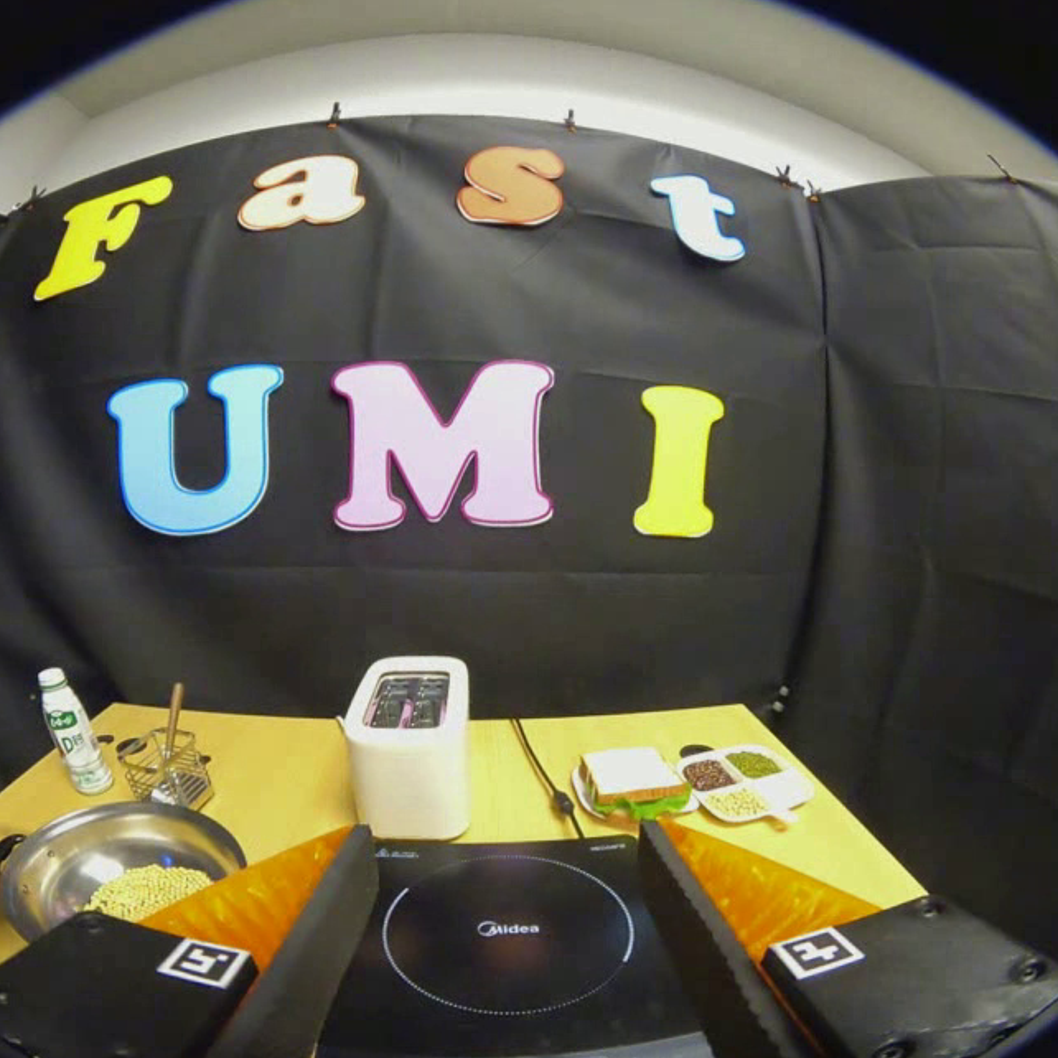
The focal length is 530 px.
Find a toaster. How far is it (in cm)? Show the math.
Pixel: (407, 747)
Endpoints: (348, 749), (469, 747)
Size in the image = √((469 − 348)² + (749 − 747)²) = 121 px
True size ≈ 12.3 cm
Depth = focal length × true size ÷ size in the image = 530 × 12.3 ÷ 121 = 53.9 cm
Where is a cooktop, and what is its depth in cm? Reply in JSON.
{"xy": [506, 964], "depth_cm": 31.2}
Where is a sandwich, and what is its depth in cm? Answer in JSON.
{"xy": [633, 780], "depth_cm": 59.2}
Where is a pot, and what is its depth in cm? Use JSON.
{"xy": [119, 857], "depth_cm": 39.3}
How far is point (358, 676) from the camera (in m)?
0.94
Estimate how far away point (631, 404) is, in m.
0.90
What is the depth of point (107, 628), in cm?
81.0
